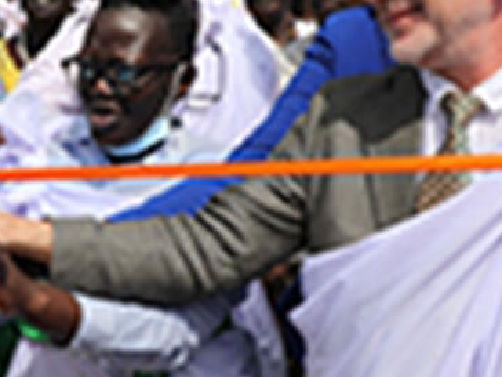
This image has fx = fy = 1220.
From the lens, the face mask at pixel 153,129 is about 1.626 m away.
